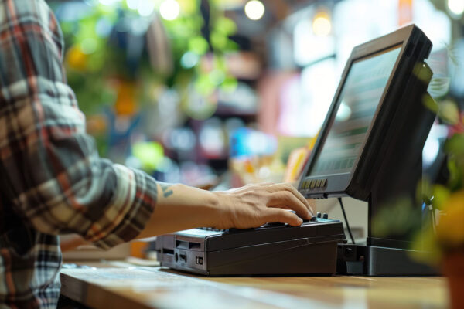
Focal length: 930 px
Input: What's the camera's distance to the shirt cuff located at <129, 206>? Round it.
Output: 130 cm
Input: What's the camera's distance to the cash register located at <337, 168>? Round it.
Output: 166 cm
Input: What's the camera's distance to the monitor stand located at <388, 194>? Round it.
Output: 162 cm
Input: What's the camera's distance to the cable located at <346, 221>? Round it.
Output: 170 cm
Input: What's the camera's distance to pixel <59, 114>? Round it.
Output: 126 cm
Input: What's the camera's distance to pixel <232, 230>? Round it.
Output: 149 cm
